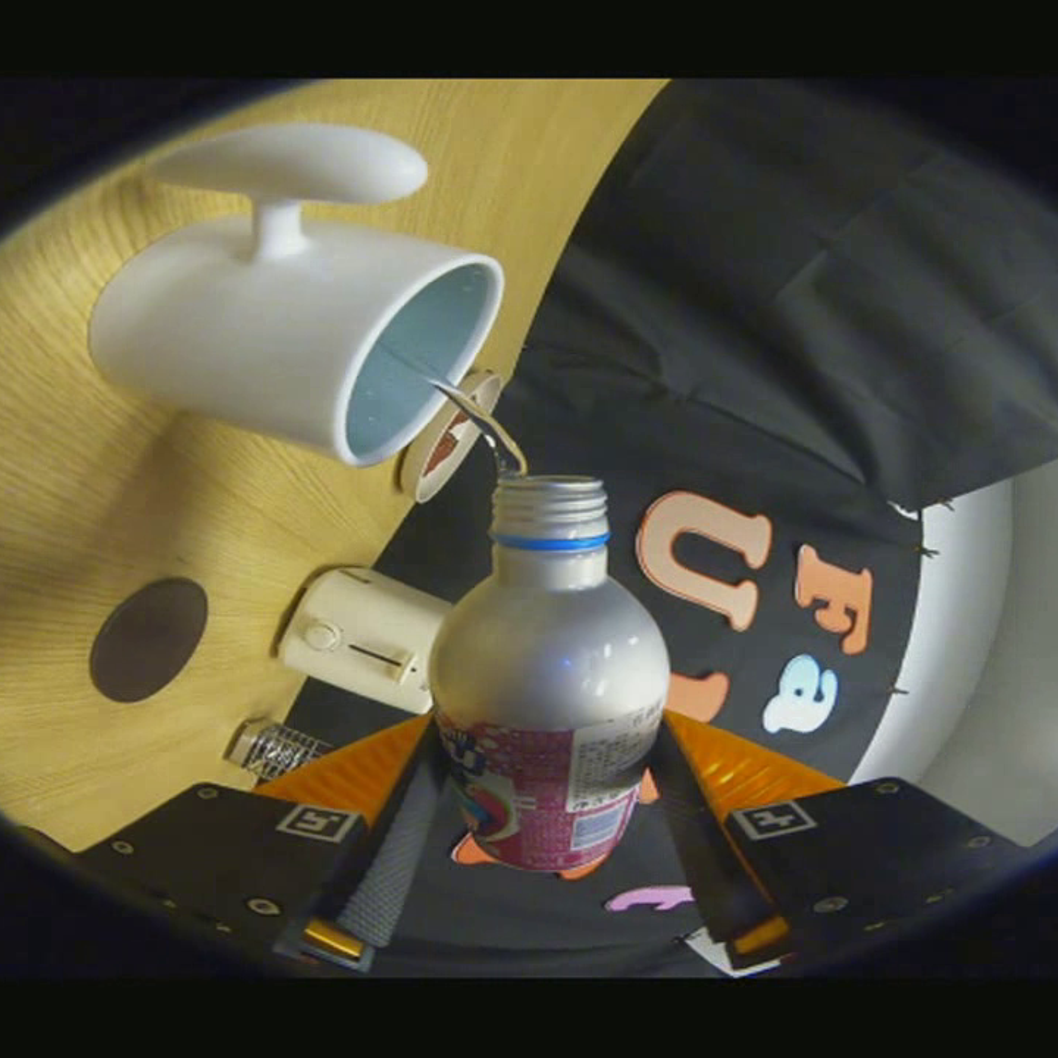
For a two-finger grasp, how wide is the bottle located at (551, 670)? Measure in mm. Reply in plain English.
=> It's about 58 mm across.
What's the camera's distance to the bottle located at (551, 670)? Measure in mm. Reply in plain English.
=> The bottle located at (551, 670) sits about 101 mm away.
